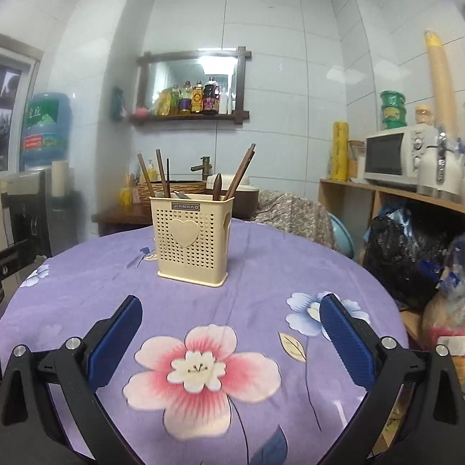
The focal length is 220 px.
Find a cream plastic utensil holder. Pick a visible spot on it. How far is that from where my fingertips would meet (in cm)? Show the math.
Where the fingertips would meet: pixel (232, 294), depth ≈ 12.9 cm
Cream plastic utensil holder: pixel (191, 230), depth ≈ 36.7 cm
Forward = object depth − fingertip depth = 36.7 − 12.9 = 23.8 cm
Right of the fingertips ≈ -6.7 cm
Down from the fingertips ≈ -4.1 cm
Distance = √(forward² + right² + down²) = √(23.8² + (-6.7)² + (-4.1)²) = 25.1 cm
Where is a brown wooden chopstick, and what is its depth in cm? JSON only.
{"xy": [249, 155], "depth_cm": 40.3}
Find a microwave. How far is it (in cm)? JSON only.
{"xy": [395, 150], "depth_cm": 69.5}
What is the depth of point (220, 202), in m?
0.340
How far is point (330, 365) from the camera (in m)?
0.208
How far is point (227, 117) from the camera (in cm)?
121.7
